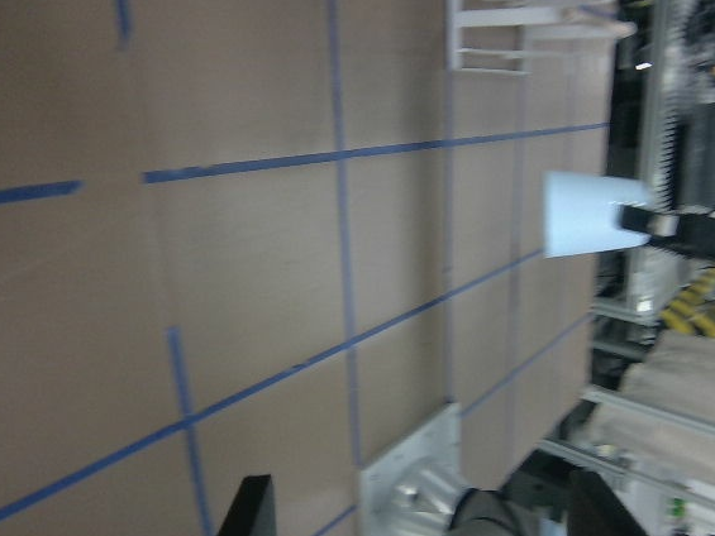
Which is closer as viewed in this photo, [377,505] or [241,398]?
[241,398]

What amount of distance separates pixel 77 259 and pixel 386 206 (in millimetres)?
399

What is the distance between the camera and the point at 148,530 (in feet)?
1.868

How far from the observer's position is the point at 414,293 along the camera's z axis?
854mm

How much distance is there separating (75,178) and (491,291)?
2.466 feet

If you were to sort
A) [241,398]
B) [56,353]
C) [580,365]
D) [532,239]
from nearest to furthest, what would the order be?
[56,353]
[241,398]
[532,239]
[580,365]

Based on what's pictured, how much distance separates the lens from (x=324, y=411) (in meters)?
0.744

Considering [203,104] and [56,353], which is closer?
[56,353]

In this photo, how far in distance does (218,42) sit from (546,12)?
1.376ft

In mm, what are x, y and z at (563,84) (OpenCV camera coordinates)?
(397, -354, 1128)

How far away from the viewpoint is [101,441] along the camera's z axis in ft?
1.691

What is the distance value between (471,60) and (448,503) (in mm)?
658

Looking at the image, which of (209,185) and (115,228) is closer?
(115,228)

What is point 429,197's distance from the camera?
0.840 metres

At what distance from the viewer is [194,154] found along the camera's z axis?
535 millimetres

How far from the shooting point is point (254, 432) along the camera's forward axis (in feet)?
2.156

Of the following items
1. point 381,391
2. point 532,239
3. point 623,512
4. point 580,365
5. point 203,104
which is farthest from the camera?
point 580,365

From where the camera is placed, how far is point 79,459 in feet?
1.646

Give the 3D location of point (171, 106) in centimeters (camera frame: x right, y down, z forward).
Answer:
(-15.9, -13.8, 51.1)

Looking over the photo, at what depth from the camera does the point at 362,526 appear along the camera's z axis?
84.0cm

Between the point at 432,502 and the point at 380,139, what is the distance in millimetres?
539

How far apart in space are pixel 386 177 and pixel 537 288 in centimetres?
58.5

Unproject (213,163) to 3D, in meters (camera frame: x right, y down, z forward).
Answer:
(-0.134, -0.097, 0.552)
